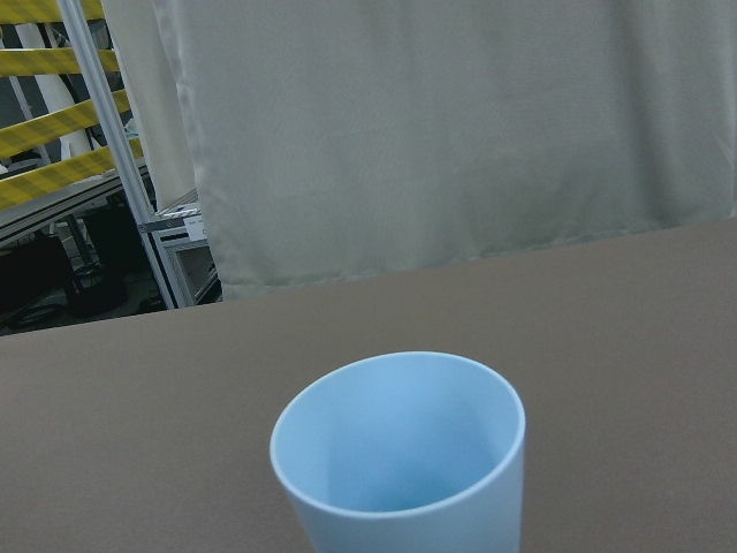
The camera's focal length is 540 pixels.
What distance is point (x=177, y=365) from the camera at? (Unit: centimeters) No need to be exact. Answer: 41
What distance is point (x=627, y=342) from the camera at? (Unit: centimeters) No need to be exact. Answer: 32
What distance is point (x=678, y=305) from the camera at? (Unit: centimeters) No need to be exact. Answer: 34
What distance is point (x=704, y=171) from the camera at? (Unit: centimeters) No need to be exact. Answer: 96
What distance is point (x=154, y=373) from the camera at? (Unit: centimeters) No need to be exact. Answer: 40
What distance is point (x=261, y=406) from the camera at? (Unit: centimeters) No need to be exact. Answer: 33
